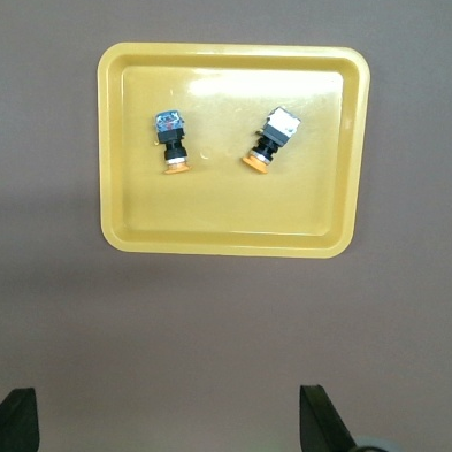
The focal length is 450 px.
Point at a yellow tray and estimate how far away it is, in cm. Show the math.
Pixel: (220, 207)
Opposite edges: (100, 146), (360, 153)
Apparent size = √((360 − 100)² + (153 − 146)²) = 260 px
Physical size ≈ 33.1 cm
Distance from the camera = focal length × physical size / apparent size = 450 × 33.1 / 260 = 57.3 cm
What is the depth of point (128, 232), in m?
0.614
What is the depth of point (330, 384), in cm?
66.4
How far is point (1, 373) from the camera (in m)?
0.683
